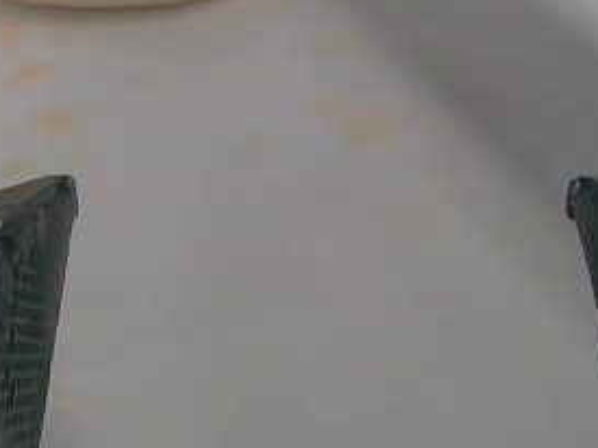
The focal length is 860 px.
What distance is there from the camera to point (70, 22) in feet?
0.771

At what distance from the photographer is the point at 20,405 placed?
0.081 metres

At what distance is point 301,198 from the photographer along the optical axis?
8.12 inches

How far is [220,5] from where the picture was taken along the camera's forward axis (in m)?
0.250

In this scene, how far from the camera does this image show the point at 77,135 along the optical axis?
0.685ft

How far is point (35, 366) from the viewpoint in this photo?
0.088m

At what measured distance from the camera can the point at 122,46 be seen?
0.232 metres
